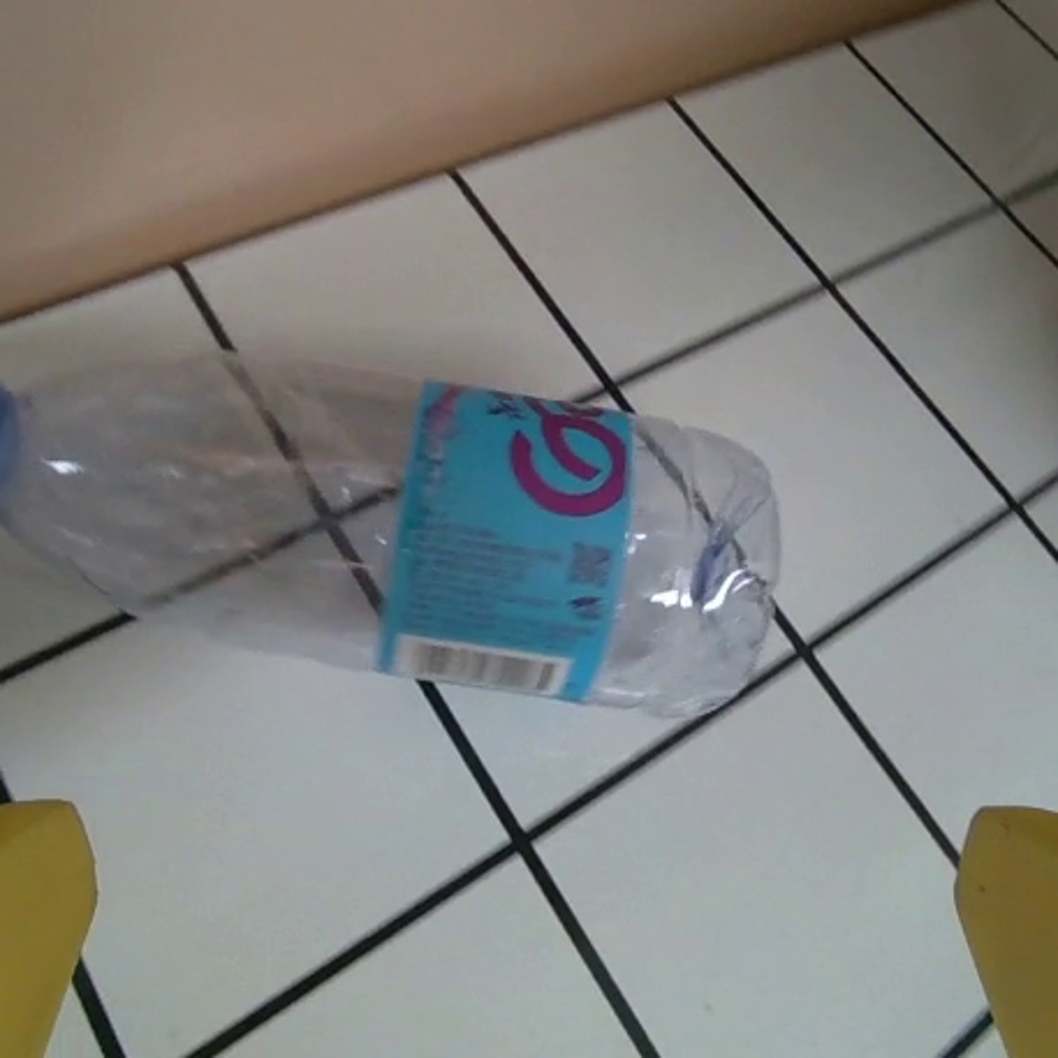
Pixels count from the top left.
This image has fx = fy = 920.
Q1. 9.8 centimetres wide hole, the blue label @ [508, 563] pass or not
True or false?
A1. true

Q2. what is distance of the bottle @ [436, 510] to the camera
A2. Close to 18.9 centimetres.

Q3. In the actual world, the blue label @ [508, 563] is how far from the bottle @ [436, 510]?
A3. I get 1.8 centimetres.

